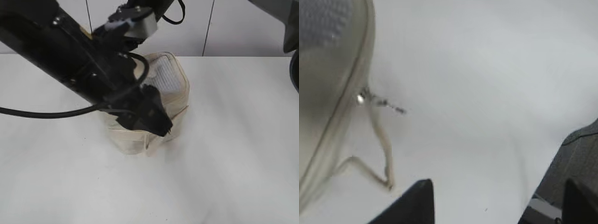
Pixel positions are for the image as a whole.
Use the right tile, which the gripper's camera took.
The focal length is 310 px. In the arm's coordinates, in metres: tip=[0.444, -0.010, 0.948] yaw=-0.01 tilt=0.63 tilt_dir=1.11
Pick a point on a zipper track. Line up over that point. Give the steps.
Zipper track: at (347, 98)
Going straight down, the gripper lands at: (436, 187)
Offset right in the image ≈ -0.064 m
Offset up in the image ≈ 0.048 m
Image right, in the arm's axes = (cos(yaw), sin(yaw)) = (cos(-0.01), sin(-0.01)) = (1.000, -0.010)
Image up, in the arm's axes = (-sin(yaw), cos(yaw)) = (0.010, 1.000)
Move = offset right × image right + offset up × image up = -0.064 × (1.000, -0.010) + 0.048 × (0.010, 1.000) = (-0.064, 0.049) m
New position = tip + move = (0.444, -0.010) + (-0.064, 0.049) = (0.380, 0.039) m
Length of the move = √((-0.064)² + 0.049²) = 0.081 m
Already lined up (within 0.02 m)? 0.081 ≥ 0.02, so no
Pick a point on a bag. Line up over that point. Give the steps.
Bag: at (317, 84)
Going straight down, the gripper lands at: (436, 187)
Offset right in the image ≈ -0.078 m
Offset up in the image ≈ 0.054 m
Image right, in the arm's axes = (cos(yaw), sin(yaw)) = (cos(-0.01), sin(-0.01)) = (1.000, -0.010)
Image up, in the arm's axes = (-sin(yaw), cos(yaw)) = (0.010, 1.000)
Move = offset right × image right + offset up × image up = -0.078 × (1.000, -0.010) + 0.054 × (0.010, 1.000) = (-0.077, 0.055) m
New position = tip + move = (0.444, -0.010) + (-0.077, 0.055) = (0.367, 0.045) m
Length of the move = √((-0.077)² + 0.055²) = 0.095 m
Already lined up (within 0.02 m)? 0.095 ≥ 0.02, so no
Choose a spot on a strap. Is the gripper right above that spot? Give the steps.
Strap: at (388, 156)
Going straight down, the gripper lands at: (436, 187)
Offset right in the image ≈ -0.046 m
Offset up in the image ≈ 0.029 m
Image right, in the arm's axes = (cos(yaw), sin(yaw)) = (cos(-0.01), sin(-0.01)) = (1.000, -0.010)
Image up, in the arm's axes = (-sin(yaw), cos(yaw)) = (0.010, 1.000)
Move = offset right × image right + offset up × image up = -0.046 × (1.000, -0.010) + 0.029 × (0.010, 1.000) = (-0.046, 0.029) m
New position = tip + move = (0.444, -0.010) + (-0.046, 0.029) = (0.398, 0.019) m
Length of the move = √((-0.046)² + 0.029²) = 0.054 m
Lined up (within 0.02 m)? 0.054 ≥ 0.02, so no
